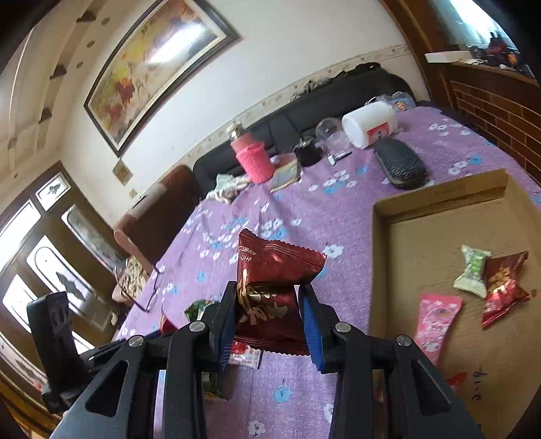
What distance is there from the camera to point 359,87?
1032 millimetres

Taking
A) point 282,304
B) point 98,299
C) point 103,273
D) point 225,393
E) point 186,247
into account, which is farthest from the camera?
point 103,273

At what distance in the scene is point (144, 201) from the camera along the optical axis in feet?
4.629

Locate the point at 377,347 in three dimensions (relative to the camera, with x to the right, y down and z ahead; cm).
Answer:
(4.4, 4.6, 6.5)

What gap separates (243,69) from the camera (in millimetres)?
1256

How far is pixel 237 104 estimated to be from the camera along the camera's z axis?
1466 mm

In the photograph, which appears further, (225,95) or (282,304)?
(225,95)

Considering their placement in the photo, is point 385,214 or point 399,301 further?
point 385,214

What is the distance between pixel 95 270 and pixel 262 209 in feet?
10.833

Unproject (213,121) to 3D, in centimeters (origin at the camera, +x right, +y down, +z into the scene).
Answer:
(-47.0, -98.0, 158.7)

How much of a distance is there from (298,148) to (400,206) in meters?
0.339

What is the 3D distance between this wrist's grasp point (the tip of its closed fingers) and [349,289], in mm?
116

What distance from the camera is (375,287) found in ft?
0.514

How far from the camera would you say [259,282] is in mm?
104

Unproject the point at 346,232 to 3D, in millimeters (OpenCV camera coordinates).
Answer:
(106, -1, 264)

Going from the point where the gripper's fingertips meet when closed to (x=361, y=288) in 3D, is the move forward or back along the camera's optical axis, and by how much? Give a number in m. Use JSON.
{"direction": "forward", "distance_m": 0.066}

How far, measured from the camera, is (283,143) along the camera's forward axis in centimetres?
135.8

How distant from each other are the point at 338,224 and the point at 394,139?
20.5 centimetres

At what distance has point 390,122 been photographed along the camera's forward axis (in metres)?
0.342

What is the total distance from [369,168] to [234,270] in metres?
0.307

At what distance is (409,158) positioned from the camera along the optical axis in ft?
0.795

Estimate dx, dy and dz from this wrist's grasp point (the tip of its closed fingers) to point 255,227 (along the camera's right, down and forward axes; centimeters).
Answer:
(-2.5, -4.9, 28.4)

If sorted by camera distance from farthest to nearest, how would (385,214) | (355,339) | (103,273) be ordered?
(103,273) > (385,214) > (355,339)

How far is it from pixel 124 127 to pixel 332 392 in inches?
101.69

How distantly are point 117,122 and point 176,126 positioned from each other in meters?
0.841

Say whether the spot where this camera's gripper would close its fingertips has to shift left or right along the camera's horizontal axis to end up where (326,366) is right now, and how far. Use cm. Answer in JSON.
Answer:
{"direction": "right", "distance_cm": 2.1}

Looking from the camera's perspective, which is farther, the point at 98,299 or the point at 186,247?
the point at 98,299
